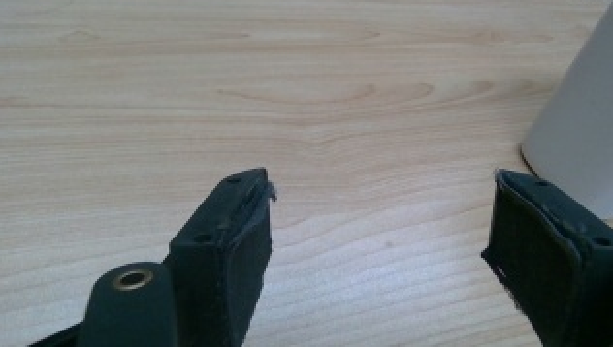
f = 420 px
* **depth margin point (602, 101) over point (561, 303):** 11.9 cm
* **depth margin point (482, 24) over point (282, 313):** 17.1 cm
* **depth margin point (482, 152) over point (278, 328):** 7.8 cm
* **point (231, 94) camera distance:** 25.5 cm
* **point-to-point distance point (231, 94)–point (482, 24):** 22.9 cm
